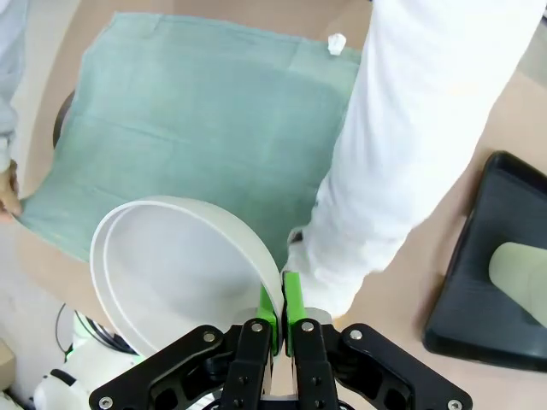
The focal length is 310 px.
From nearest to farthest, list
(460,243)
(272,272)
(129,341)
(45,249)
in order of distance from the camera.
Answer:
(272,272) < (129,341) < (460,243) < (45,249)

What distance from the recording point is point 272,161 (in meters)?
0.380

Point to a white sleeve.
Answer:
[428, 129]

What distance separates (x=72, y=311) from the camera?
0.594 metres

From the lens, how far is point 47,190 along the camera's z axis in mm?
402

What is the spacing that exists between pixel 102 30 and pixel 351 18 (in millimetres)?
397

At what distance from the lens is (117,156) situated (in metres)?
0.401

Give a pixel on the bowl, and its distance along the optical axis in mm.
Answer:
(179, 273), 171 mm

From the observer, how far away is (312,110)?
1.200ft

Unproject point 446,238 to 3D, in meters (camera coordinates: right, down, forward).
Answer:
(0.224, 0.036, 0.369)

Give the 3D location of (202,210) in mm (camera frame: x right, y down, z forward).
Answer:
(-32, 0, 131)

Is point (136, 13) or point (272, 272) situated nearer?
point (272, 272)

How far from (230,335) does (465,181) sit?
0.378m

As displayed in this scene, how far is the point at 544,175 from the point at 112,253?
49.8cm

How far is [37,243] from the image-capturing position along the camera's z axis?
445mm

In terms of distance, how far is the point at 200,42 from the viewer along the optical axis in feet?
1.244

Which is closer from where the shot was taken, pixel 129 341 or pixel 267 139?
pixel 129 341

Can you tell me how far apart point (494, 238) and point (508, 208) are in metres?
0.049

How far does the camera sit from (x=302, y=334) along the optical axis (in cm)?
10.3
